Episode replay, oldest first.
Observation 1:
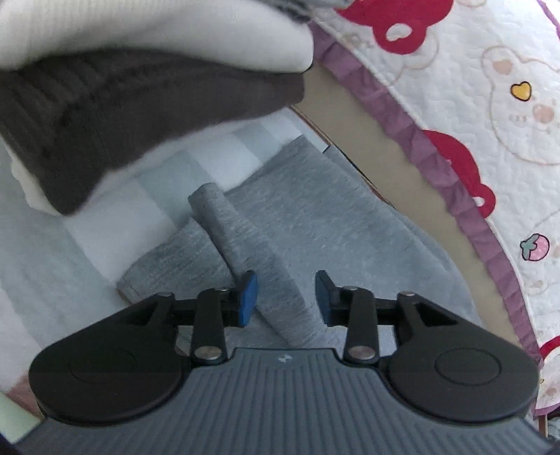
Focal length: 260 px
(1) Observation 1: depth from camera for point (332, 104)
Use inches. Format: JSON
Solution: {"answer_in": 16.8}
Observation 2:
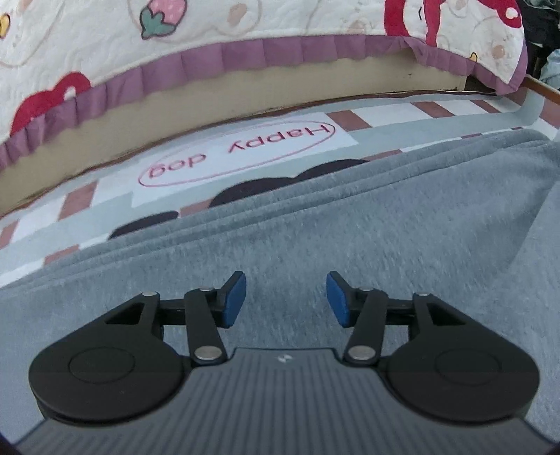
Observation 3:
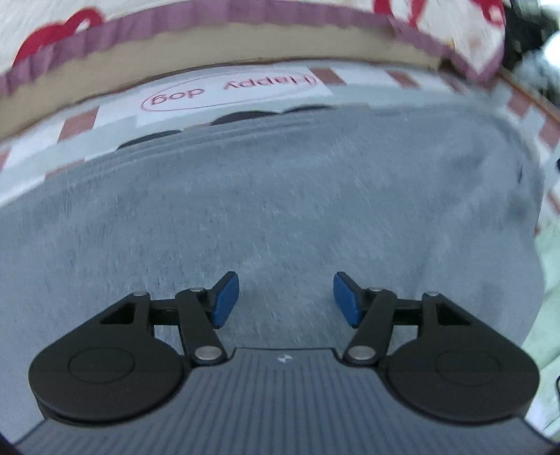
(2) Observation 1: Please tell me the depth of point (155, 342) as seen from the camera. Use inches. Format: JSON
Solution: {"answer_in": 2.4}
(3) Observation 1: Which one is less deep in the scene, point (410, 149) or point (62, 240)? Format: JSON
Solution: {"answer": "point (62, 240)"}
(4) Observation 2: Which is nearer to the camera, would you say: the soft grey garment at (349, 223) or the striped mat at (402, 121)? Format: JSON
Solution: {"answer": "soft grey garment"}
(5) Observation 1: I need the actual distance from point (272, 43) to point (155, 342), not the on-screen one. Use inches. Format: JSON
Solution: {"answer_in": 9.4}
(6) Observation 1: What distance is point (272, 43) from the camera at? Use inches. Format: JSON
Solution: {"answer_in": 7.7}
